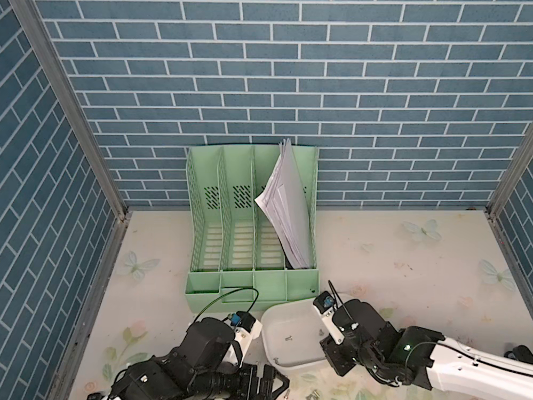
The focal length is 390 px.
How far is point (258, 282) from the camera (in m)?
0.999
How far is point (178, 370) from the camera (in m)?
0.560
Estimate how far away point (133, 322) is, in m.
0.985
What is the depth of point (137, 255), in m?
1.117
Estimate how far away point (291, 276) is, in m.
0.991
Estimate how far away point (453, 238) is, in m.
1.172
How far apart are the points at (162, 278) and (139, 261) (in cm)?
9.3
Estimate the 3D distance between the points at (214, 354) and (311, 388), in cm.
38.2
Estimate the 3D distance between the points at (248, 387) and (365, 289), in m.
0.504
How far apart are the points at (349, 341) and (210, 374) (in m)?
0.224
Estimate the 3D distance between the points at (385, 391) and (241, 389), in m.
0.385
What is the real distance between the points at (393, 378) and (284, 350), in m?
0.395
